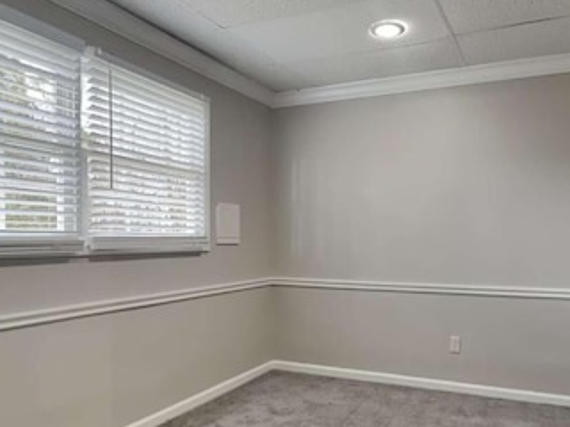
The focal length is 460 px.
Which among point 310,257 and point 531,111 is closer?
point 531,111

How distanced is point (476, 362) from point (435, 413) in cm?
57

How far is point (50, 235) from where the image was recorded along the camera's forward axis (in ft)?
7.85

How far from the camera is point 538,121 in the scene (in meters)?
3.06

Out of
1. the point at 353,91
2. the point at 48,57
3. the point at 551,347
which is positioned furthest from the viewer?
the point at 353,91

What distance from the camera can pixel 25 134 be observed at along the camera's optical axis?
2321 millimetres

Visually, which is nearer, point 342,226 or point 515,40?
point 515,40

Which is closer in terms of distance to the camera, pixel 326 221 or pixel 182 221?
pixel 182 221

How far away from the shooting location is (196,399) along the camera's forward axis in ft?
10.6

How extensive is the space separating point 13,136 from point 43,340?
96cm

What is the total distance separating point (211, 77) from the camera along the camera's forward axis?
11.3 ft

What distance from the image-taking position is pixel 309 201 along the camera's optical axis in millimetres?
3951

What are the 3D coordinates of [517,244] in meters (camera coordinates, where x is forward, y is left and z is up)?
(3.11, -1.69, -0.23)

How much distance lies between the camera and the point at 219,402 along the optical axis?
3283mm

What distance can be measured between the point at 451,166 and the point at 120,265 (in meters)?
2.37

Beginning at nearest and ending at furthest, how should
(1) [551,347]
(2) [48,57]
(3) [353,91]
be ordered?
(2) [48,57] < (1) [551,347] < (3) [353,91]

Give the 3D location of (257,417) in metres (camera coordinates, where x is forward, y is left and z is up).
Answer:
(2.99, 0.16, -1.32)

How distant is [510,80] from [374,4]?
1.35m

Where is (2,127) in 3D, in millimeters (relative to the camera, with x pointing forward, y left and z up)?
(2231, 1216, 376)

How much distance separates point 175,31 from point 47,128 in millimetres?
1029

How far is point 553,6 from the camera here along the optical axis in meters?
2.34

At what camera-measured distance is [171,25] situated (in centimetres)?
291

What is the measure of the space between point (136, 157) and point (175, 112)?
457 mm
